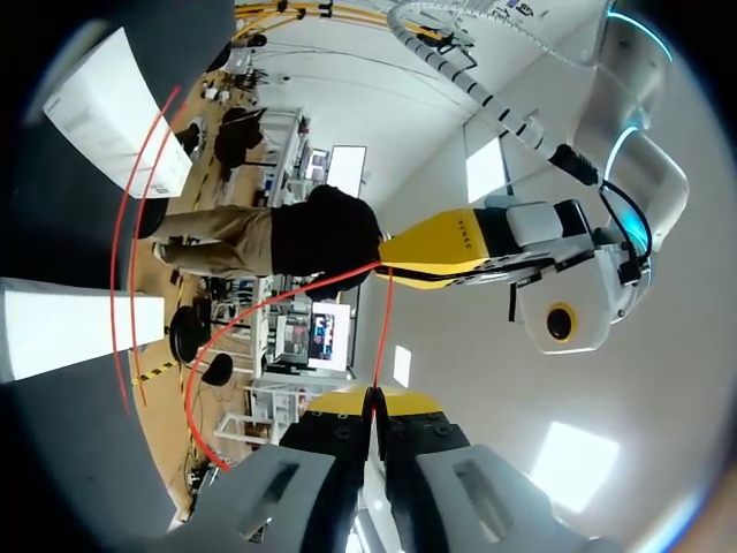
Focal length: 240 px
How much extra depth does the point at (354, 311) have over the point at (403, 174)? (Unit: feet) 6.5 feet
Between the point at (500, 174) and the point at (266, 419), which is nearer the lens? The point at (500, 174)
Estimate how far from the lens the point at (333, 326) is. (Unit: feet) 7.1 feet
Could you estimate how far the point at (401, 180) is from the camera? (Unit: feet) 14.4 feet
